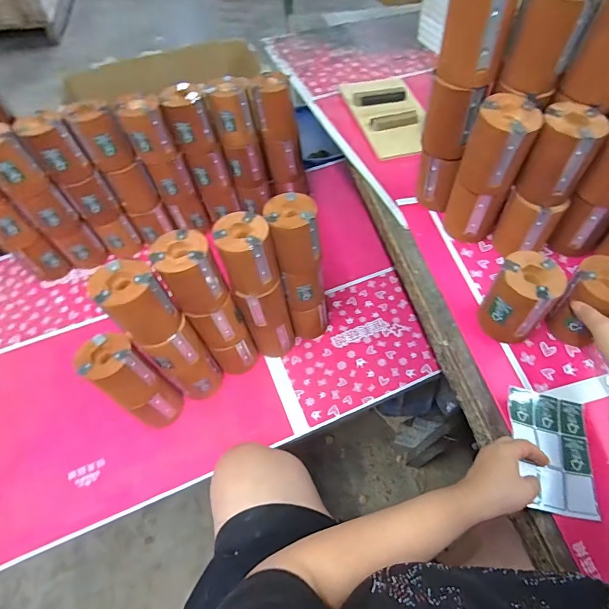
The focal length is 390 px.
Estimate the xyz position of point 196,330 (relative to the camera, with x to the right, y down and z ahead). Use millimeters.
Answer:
(-165, 46, 664)

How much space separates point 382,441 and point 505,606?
0.925m

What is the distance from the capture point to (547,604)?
0.216 meters

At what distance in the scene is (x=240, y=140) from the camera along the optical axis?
34.51 inches

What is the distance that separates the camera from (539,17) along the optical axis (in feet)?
1.416

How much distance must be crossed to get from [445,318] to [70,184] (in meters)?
0.774

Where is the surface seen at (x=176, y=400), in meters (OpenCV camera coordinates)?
(-0.225, 0.179, 0.750)

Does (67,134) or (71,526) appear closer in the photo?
(71,526)

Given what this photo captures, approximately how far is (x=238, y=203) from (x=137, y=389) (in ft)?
1.686

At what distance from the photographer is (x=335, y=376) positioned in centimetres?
75.4

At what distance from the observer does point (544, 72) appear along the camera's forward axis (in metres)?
0.464

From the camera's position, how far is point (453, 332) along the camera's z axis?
52.0 cm

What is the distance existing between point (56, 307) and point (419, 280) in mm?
787

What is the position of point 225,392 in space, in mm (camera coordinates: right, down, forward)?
(-144, 174, 776)

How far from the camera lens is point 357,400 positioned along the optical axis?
721 mm

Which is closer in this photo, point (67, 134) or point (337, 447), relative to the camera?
point (67, 134)

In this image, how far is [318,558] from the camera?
29.4 cm

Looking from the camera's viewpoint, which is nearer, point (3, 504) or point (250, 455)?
point (250, 455)

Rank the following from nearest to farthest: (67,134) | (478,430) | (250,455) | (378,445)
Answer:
(478,430) < (250,455) < (67,134) < (378,445)

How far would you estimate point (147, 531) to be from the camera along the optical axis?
1.042 m

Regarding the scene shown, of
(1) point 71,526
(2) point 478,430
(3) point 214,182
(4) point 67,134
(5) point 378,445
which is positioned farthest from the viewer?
(5) point 378,445

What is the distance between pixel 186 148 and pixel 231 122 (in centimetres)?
10.8

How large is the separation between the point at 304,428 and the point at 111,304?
1.201 feet
